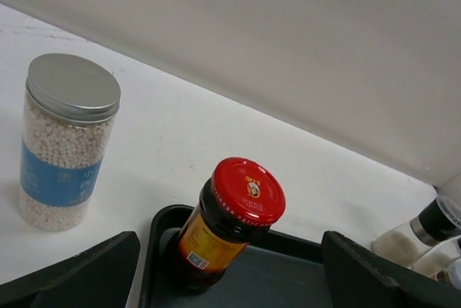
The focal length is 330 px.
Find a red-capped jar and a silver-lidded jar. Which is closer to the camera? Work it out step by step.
Red-capped jar: at (242, 199), depth ≈ 25.1 cm
Silver-lidded jar: at (72, 95), depth ≈ 21.3 cm
Comparison: 21.3 < 25.1
Closer to the camera: silver-lidded jar
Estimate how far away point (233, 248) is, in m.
0.281
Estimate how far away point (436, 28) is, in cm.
57.2
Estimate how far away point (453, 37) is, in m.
0.586
